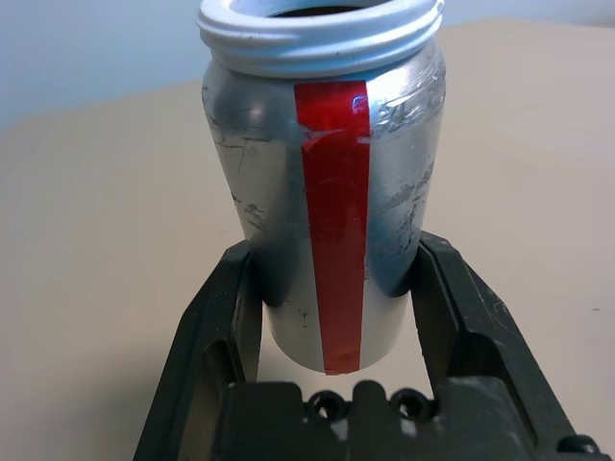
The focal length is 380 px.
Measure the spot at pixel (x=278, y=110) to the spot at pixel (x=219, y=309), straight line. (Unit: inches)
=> 1.8 in
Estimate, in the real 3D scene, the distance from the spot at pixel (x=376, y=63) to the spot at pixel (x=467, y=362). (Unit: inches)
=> 2.5 in
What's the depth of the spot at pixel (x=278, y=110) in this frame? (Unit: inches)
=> 2.6 in
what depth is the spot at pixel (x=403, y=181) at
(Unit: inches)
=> 3.1 in
